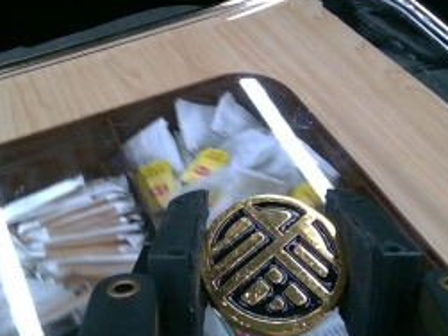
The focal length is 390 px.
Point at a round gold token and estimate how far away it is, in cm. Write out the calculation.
Pixel: (273, 272)
Opposite edges: (253, 197), (290, 335)
Apparent span = √((290 - 253)² + (335 - 197)²) = 143 px
Actual span ≈ 3.4 cm
Depth = focal length × actual span / apparent span = 390 × 3.4 / 143 = 9.3 cm
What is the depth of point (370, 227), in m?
0.080
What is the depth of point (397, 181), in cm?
31.7
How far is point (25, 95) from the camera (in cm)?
37.2
